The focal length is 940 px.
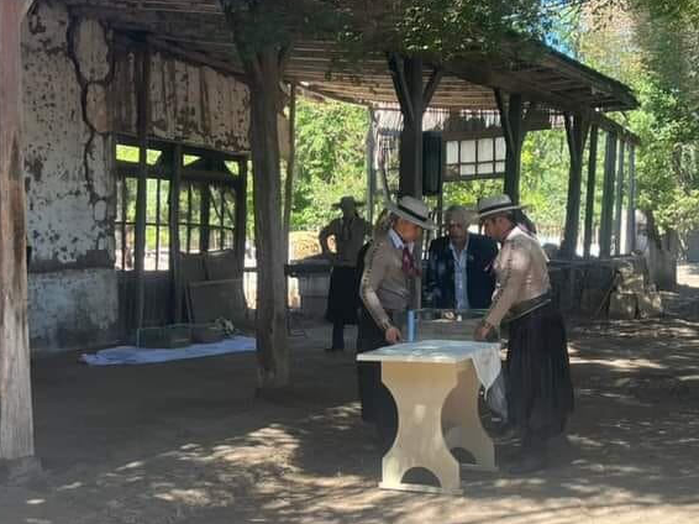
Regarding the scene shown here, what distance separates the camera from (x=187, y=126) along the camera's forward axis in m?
11.7

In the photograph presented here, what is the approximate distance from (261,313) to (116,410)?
136cm

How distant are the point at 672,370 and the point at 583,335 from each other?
318 centimetres

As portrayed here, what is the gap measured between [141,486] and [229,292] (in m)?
7.35

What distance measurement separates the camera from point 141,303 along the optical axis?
10852 mm

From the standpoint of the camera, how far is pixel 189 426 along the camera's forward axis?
6.58 metres

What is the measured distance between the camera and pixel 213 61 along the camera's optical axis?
12.0 m

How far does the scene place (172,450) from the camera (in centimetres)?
597

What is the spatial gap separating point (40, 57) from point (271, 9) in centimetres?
352

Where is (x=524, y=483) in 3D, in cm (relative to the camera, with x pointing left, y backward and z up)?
(-101, -536, -128)

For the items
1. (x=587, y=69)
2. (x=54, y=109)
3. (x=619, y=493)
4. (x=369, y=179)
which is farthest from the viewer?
(x=369, y=179)

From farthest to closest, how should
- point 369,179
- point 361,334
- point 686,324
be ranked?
point 369,179 → point 686,324 → point 361,334

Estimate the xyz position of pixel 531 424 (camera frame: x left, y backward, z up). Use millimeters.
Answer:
(-1111, -5657, -990)

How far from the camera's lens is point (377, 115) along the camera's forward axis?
56.5 ft

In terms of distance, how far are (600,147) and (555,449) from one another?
20.8 meters

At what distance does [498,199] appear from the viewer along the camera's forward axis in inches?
227

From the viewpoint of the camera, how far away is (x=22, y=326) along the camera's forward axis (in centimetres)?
512

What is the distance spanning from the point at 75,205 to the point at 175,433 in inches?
171

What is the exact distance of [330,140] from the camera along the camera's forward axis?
2926 centimetres

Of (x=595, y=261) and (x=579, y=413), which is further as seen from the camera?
(x=595, y=261)

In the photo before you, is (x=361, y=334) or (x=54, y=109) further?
(x=54, y=109)

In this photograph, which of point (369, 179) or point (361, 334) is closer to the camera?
point (361, 334)

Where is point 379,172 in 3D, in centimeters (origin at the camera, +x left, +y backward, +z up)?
(-56, -1720, 164)
